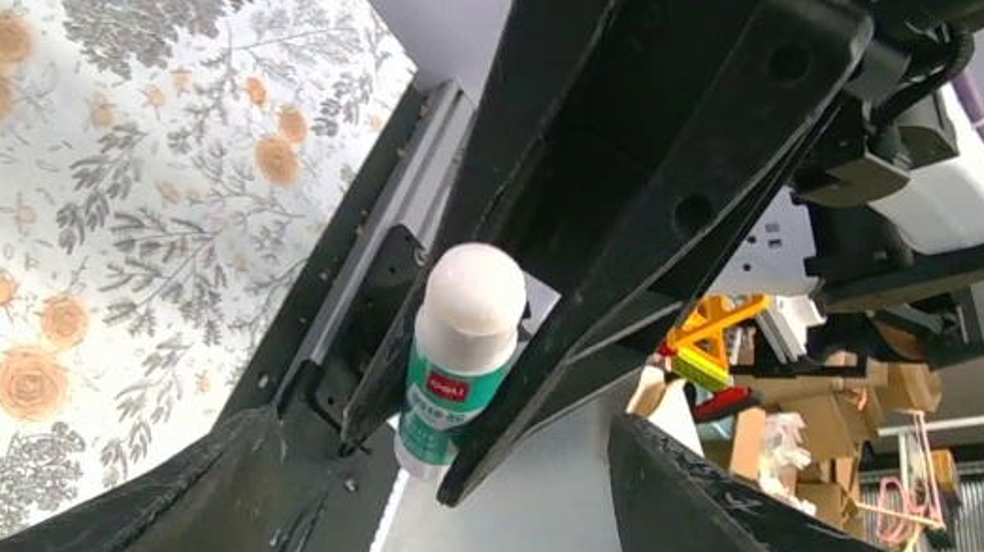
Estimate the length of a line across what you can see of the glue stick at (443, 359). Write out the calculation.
Physical span: about 1.8 cm
Opposite edges: (412, 352), (503, 373)
Span in pixels = sqrt((503 - 412)^2 + (373 - 352)^2) = 93 px
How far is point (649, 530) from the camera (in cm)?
11.6
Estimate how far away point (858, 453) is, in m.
3.44
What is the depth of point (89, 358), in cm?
47.2
